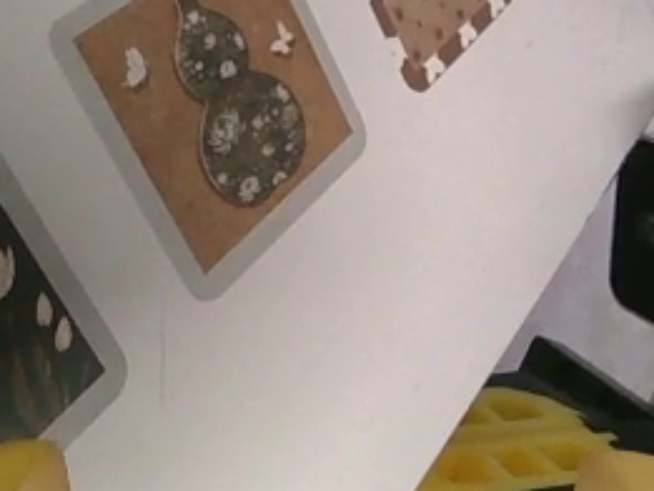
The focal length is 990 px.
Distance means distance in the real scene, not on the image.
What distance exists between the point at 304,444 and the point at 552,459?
0.255 ft

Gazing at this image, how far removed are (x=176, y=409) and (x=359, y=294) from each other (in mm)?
35

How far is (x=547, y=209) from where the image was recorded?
0.18m

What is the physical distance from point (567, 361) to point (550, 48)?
0.296 ft

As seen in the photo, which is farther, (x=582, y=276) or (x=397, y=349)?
(x=582, y=276)

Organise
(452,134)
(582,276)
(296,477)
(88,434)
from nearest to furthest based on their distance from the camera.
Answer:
(88,434), (296,477), (452,134), (582,276)

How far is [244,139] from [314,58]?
0.02 metres

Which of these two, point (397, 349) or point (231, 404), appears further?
point (397, 349)

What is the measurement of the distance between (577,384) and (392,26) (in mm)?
119

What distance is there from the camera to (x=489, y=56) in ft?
0.55

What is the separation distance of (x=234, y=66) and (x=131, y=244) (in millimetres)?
27

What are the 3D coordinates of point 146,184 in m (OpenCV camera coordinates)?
(-0.021, -0.007, 0.115)

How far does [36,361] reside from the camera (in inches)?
4.08

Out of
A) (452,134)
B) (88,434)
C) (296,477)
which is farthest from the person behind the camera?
(452,134)

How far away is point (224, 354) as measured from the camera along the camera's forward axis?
0.402 ft

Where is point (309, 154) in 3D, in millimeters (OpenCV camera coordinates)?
(-2, -13, 135)

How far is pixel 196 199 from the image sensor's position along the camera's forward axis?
12.0 cm

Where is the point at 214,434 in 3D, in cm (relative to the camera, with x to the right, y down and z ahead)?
(-1.4, 2.2, 12.1)

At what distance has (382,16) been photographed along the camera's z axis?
14.6 centimetres

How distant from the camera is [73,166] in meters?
0.11

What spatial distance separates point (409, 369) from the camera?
149 mm

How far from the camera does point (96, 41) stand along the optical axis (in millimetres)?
109

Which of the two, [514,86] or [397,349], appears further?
[514,86]
